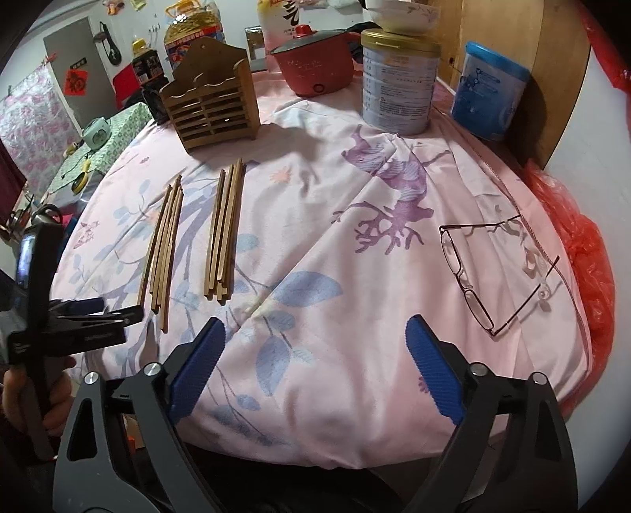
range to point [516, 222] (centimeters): 24.1
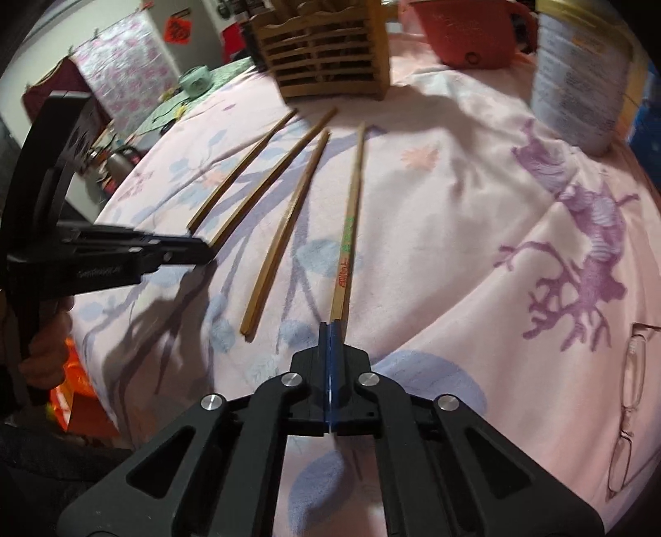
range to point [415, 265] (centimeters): 14.1
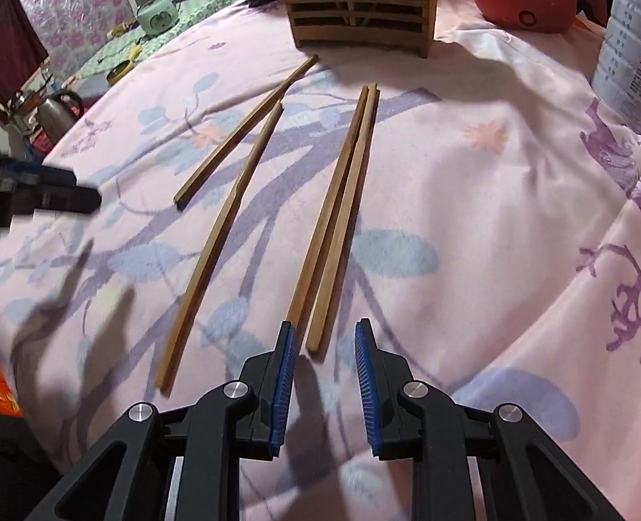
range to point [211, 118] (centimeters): 22.6
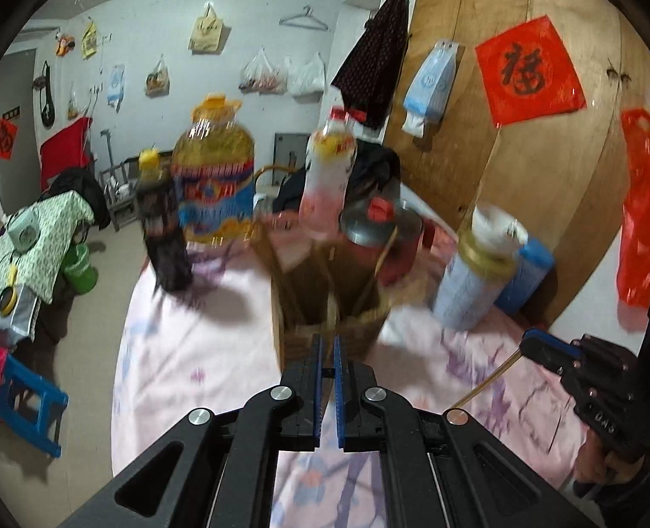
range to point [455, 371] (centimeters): 40.6
